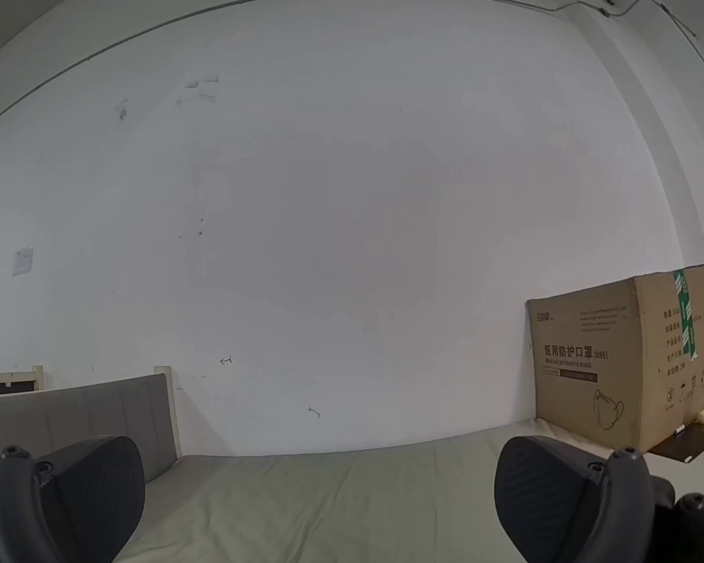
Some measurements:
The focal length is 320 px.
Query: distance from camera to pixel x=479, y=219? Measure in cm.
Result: Approximately 127.2 cm
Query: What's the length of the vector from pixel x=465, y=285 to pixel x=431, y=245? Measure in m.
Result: Approximately 0.212 m
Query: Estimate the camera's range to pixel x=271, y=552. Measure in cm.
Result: Approximately 47.0 cm
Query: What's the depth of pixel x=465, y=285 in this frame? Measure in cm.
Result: Approximately 122.7 cm
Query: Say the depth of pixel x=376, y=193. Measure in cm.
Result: Approximately 127.7 cm
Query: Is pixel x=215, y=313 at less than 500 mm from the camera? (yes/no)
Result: No
